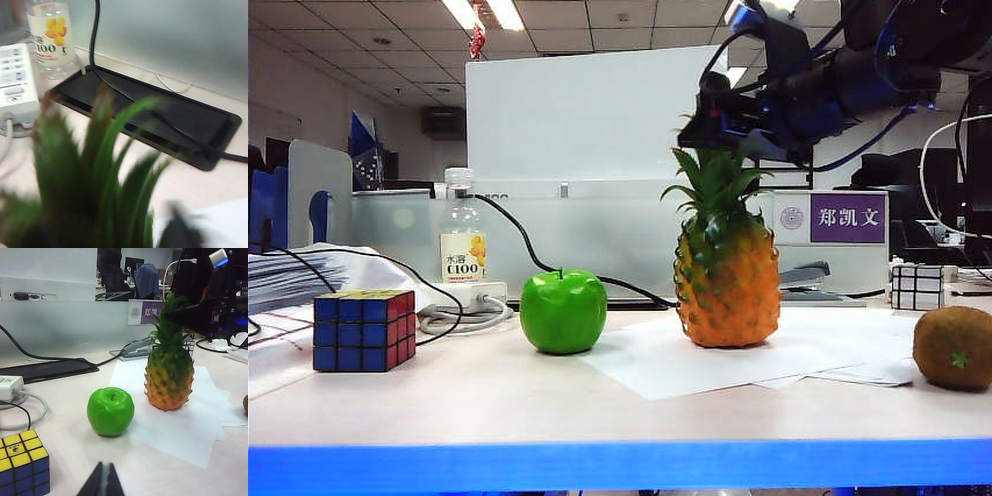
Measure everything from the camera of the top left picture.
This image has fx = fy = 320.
Q1. can u tell if the black tablet seen at (164, 113) is left or right of gripper
Tell me briefly.
A1. Right, judging by the image.

Q2. The black tablet seen at (164, 113): still ahead of the fingertips after they advance 59 cm in the direction they face? Yes or no?
A2. No.

